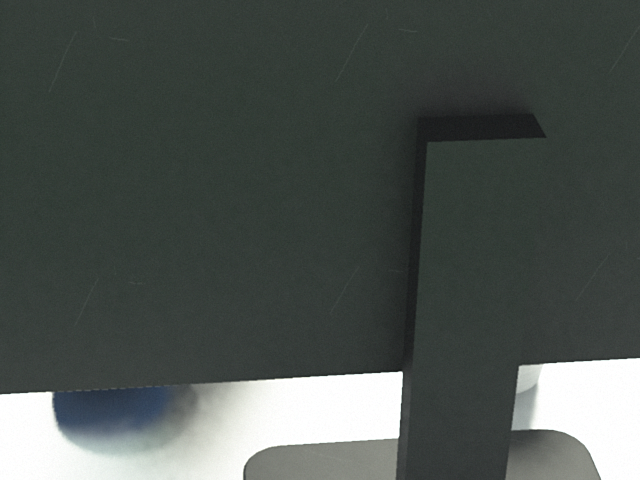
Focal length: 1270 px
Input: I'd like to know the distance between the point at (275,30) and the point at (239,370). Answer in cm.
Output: 18.8
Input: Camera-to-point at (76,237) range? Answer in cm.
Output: 60.7
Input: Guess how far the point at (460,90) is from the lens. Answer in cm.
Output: 58.8
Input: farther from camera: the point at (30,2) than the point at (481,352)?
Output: No
